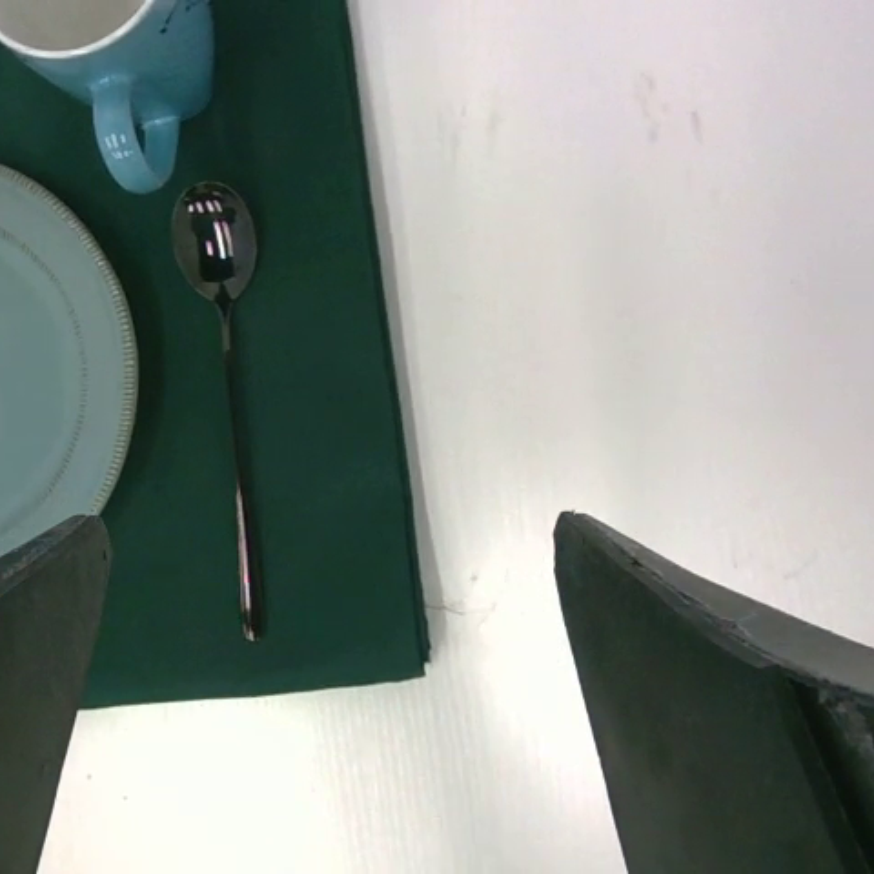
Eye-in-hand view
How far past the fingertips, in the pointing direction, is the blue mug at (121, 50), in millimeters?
Approx. 208 millimeters.
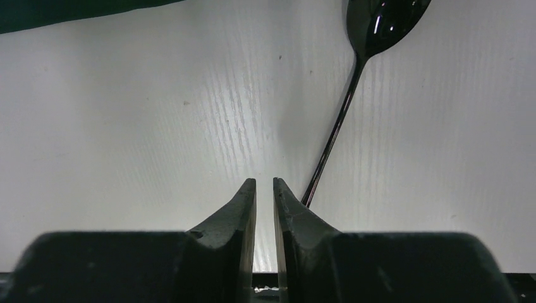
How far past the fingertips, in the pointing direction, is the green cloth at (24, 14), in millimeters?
Approx. 89 millimeters.
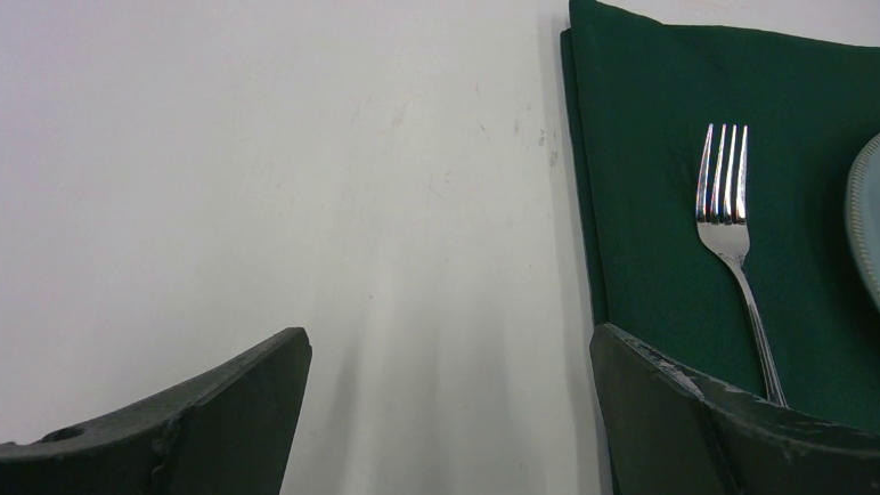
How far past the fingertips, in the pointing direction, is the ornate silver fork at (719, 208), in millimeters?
Approx. 96 millimeters.
